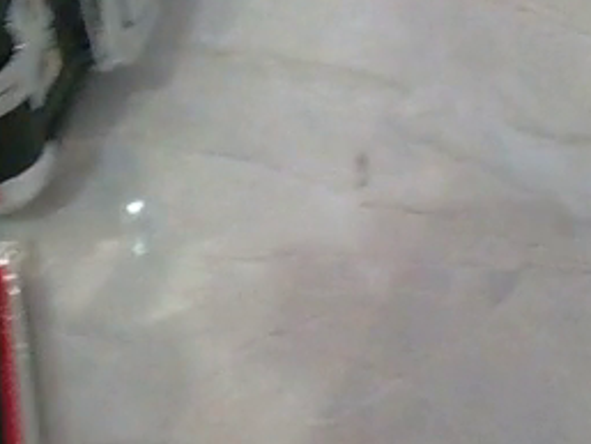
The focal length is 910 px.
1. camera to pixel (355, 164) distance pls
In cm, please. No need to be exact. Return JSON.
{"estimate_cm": 20}
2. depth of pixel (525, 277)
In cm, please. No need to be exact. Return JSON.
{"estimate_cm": 18}
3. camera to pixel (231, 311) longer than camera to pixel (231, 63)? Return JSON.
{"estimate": false}
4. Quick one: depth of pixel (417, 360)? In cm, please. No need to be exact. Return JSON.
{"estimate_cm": 17}
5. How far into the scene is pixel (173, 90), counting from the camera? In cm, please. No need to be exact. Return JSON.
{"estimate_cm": 22}
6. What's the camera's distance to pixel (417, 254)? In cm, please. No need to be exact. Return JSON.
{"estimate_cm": 19}
